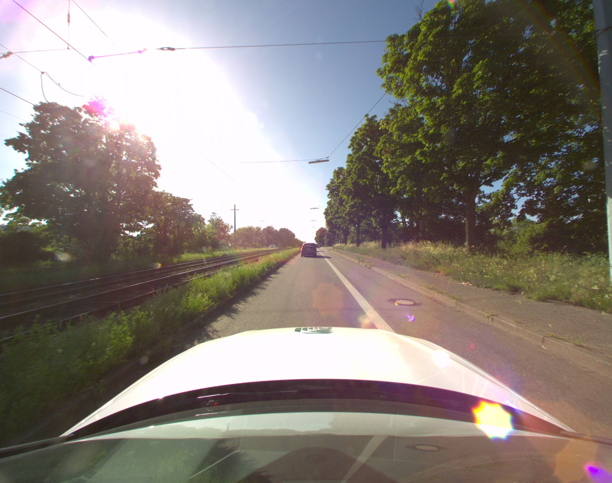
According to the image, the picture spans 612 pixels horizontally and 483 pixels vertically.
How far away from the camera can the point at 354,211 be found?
22.2 m

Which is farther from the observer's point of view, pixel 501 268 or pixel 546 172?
pixel 546 172

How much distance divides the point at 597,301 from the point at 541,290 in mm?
919

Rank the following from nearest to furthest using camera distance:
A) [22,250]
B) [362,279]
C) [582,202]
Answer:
[362,279], [582,202], [22,250]

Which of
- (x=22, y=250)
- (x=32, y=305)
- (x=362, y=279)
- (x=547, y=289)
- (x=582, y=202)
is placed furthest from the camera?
(x=22, y=250)

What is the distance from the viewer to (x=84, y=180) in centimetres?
1553

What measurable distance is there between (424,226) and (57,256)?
120ft

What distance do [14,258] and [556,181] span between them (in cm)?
3593

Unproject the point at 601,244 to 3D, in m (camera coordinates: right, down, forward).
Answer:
(16.36, 0.26, 12.87)

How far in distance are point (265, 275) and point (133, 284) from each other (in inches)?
190

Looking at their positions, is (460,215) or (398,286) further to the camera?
(460,215)

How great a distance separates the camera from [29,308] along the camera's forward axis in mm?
5344

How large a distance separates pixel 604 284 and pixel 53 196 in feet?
96.0

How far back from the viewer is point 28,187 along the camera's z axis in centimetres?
1504

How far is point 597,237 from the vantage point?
12.9 meters

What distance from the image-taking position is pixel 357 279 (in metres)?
9.17

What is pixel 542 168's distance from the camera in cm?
1014

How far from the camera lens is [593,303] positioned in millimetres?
4366

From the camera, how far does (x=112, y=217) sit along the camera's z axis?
18.9 metres

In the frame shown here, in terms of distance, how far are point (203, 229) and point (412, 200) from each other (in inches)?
1781

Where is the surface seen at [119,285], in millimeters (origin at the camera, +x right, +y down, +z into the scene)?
(-6609, 1552, 7913)

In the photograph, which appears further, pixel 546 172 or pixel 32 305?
pixel 546 172

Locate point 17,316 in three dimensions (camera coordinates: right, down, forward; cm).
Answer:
(-596, 153, 467)
